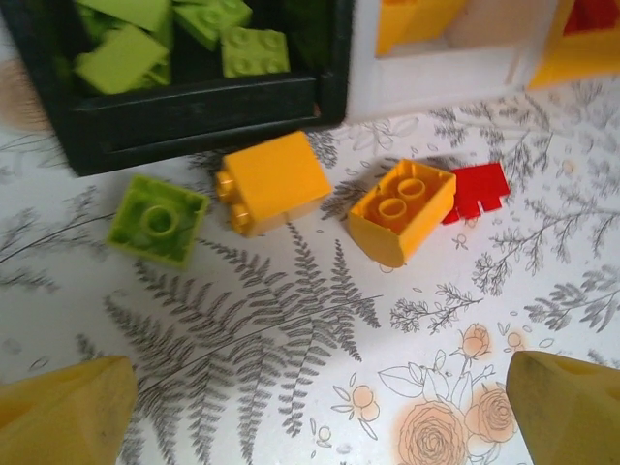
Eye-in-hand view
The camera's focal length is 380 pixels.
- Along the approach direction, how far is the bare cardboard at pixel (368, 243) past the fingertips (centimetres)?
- I don't see the bare cardboard anywhere in the frame.
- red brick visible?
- yes
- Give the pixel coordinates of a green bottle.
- I can't tell, because I don't see any green bottle.
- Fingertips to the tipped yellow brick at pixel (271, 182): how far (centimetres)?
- 9.0 centimeters
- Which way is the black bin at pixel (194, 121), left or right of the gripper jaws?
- left
